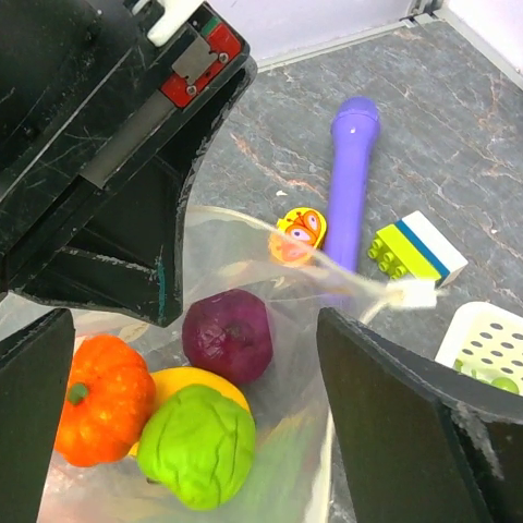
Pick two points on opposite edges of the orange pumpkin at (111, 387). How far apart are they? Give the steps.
True span: about 7.7 cm
Edges: (95, 464), (122, 341)
Span in pixels = sqrt((122 - 95)^2 + (464 - 341)^2) = 126 px
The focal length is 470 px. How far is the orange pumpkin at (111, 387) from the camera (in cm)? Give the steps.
Distance = focal length * true span / span in pixels = 470 * 7.7 / 126 = 28.7 cm
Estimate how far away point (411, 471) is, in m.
0.084
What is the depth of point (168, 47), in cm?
10.2
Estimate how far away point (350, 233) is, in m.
0.422
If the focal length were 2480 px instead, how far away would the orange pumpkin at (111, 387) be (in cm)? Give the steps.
Distance = focal length * true span / span in pixels = 2480 * 7.7 / 126 = 151.6 cm
